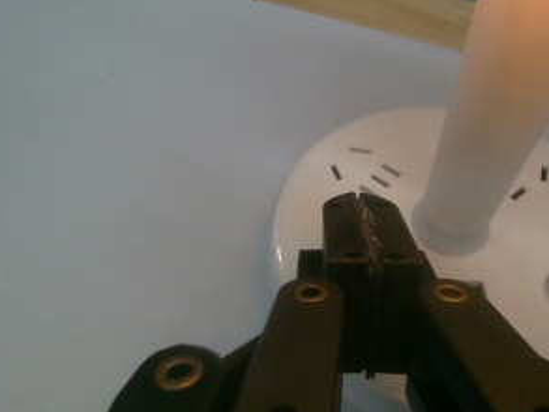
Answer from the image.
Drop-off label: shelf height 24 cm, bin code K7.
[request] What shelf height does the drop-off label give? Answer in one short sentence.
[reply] The label gives a shelf height of 24 cm.
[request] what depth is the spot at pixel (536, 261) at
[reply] 116 mm.
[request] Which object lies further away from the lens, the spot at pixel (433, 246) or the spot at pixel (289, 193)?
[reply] The spot at pixel (289, 193).
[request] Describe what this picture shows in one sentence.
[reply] A black gripper is held over a round white base with small dark slots and a pale upright column, set on a plain light surface.
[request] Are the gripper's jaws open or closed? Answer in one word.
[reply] Closed
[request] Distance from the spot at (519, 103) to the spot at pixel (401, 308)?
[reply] 46 mm.
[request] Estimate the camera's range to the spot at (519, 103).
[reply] 75 mm.
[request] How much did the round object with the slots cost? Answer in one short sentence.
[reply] I can't tell its price from the photo.
